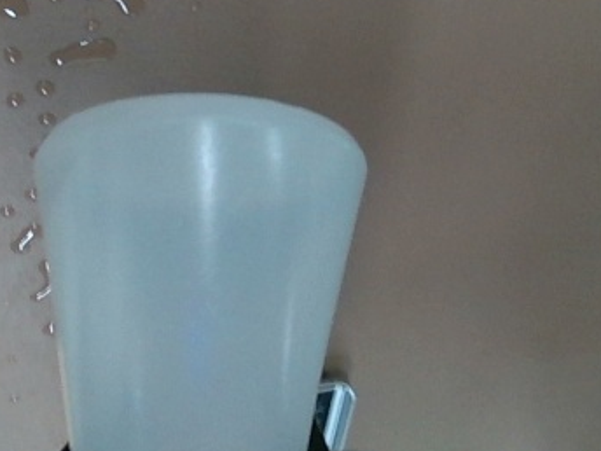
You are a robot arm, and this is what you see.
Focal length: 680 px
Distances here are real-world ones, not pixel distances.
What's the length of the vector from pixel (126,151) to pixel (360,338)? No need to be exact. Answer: about 44 centimetres
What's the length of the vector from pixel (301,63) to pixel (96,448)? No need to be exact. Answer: about 29 centimetres
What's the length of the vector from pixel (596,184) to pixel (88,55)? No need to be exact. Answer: about 38 centimetres
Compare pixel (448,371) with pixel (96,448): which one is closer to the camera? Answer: pixel (96,448)
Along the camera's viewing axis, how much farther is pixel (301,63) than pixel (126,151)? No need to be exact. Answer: about 26 centimetres
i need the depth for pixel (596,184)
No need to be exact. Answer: about 52 centimetres
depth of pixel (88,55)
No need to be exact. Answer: about 33 centimetres
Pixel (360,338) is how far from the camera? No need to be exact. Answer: about 54 centimetres
